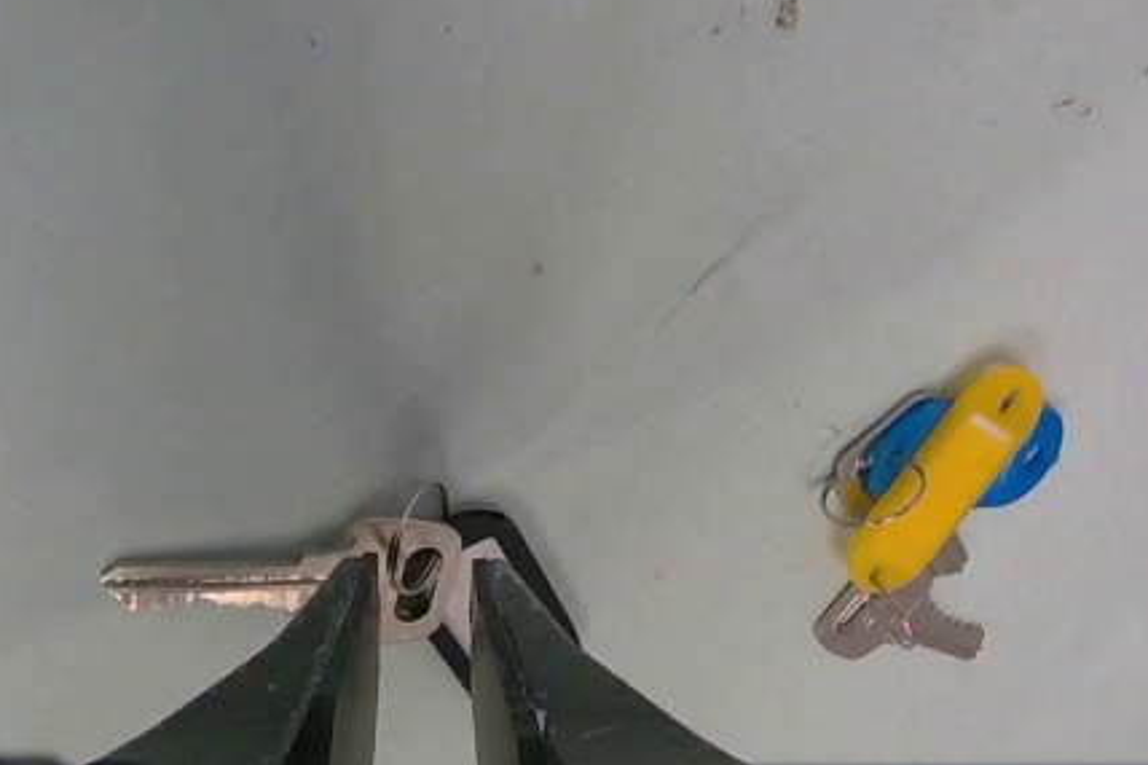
To pass between the silver key at column 414, row 597 and the yellow-headed key at column 988, row 425 without going around either, which side of the yellow-headed key at column 988, row 425 should the fingers skim past, right or left? -> left
Should a gripper that must stay clear of the silver key at column 414, row 597 avoid moving left from the yellow-headed key at column 988, row 425, as seen by the camera? -> yes
If the photo is cropped starting at the lower edge, would the yellow-headed key at column 988, row 425 be removed before the silver key at column 414, row 597? -> no
If the photo is rotated 90 degrees clockwise, which ends up farther right: the yellow-headed key at column 988, row 425 or the silver key at column 414, row 597? -> the yellow-headed key
